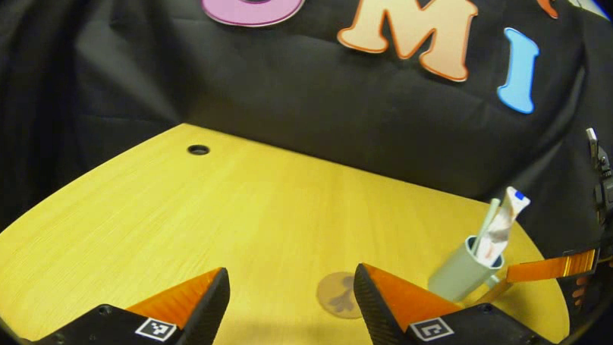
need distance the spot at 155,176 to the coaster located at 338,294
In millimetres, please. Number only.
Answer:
375
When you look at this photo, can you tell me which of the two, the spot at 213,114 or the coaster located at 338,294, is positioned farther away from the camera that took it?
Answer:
spot at 213,114
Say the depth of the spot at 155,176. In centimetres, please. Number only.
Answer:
38
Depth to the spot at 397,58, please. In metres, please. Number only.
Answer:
0.49
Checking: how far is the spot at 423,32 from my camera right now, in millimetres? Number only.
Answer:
444
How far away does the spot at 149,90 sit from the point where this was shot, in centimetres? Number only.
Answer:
51
